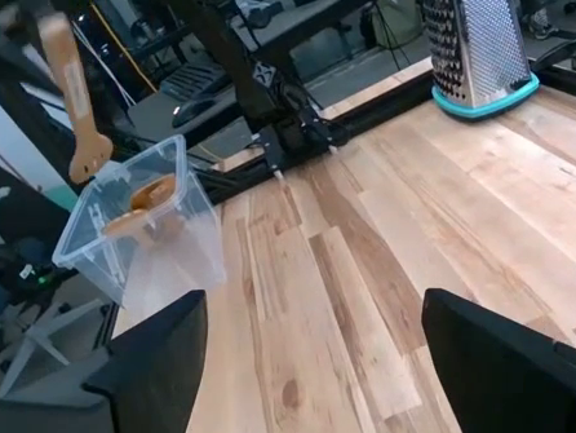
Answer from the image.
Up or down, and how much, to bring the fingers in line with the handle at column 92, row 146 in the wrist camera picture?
A correction of 0.1 inches up.

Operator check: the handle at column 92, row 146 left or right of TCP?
Left, as far as I can tell.

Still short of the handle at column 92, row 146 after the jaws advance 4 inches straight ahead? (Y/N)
Y

